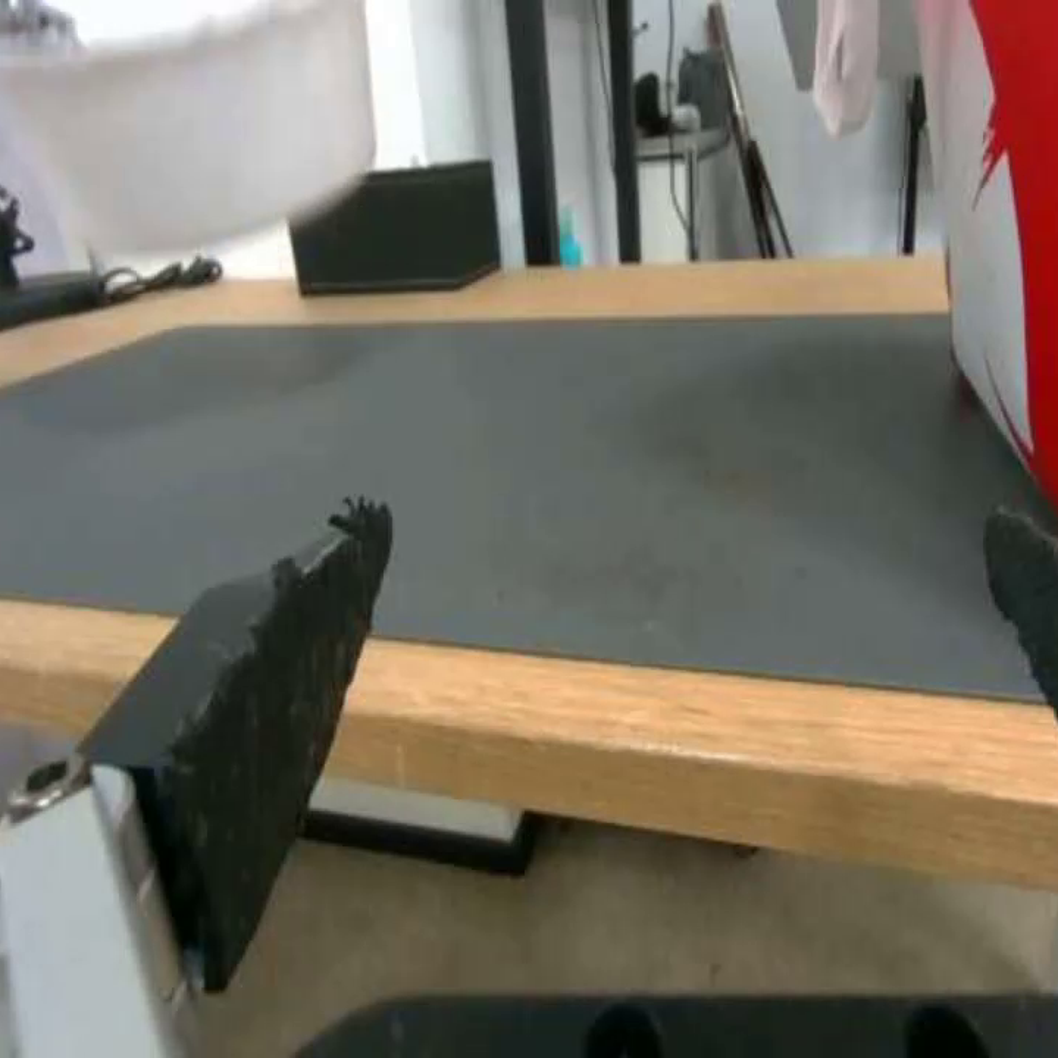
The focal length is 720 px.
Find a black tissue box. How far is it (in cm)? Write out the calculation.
Location: (418, 229)
Edges: (292, 241), (495, 222)
Size in the image = √((495 - 292)² + (241 - 222)²) = 204 px
Actual size ≈ 22.7 cm
Depth = focal length · actual size / size in the image = 720 · 22.7 / 204 = 80.1 cm
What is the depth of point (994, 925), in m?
1.05
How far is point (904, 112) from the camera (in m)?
2.74
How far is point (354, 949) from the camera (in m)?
1.11
